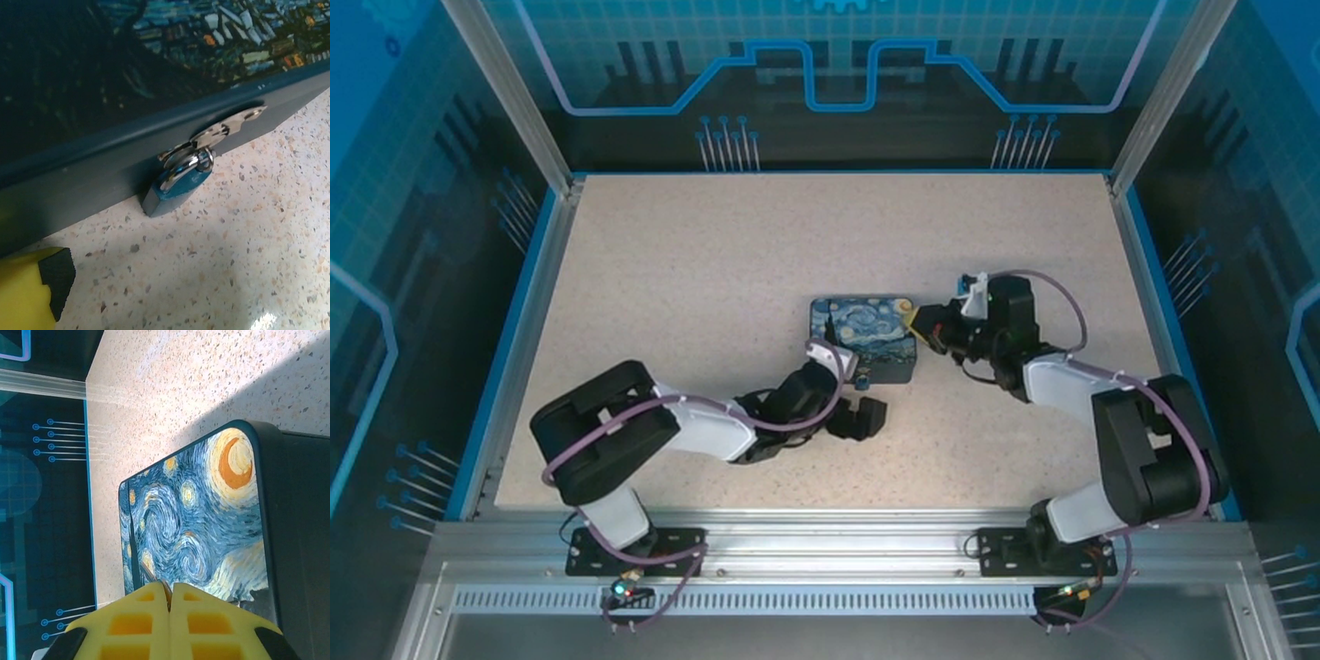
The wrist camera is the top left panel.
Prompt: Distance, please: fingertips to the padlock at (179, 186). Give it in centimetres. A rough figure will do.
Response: 3 cm away.

